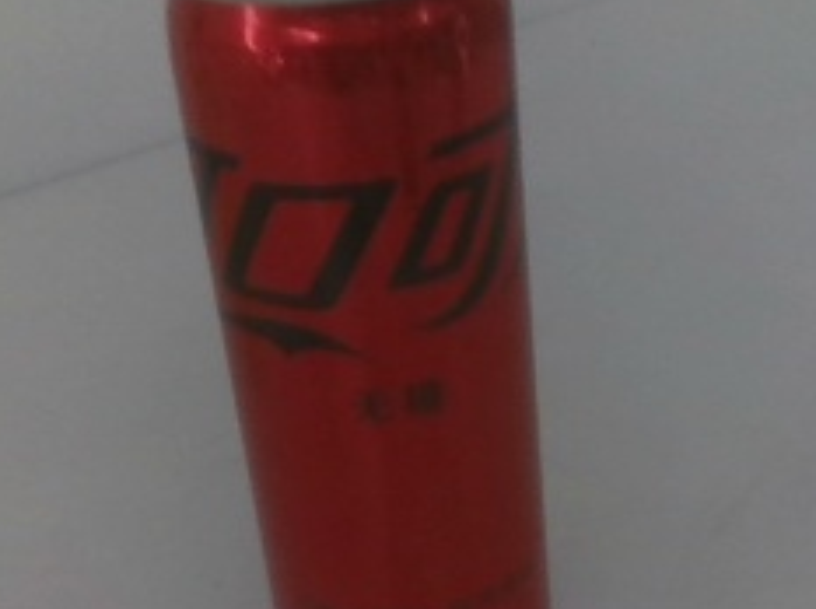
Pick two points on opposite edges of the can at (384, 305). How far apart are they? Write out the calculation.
Real size ≈ 5.3 cm
Edges: (222, 326), (528, 288)
Apparent size = √((528 - 222)² + (326 - 288)²) = 308 px
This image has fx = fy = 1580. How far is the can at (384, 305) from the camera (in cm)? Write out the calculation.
Depth = focal length × real size / apparent size = 1580 × 5.3 / 308 = 27.2 cm
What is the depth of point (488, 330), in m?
0.272
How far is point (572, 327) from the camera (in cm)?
45.9
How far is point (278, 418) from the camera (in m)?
0.278
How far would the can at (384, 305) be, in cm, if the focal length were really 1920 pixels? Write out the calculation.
Depth = focal length × real size / apparent size = 1920 × 5.3 / 308 = 33.0 cm
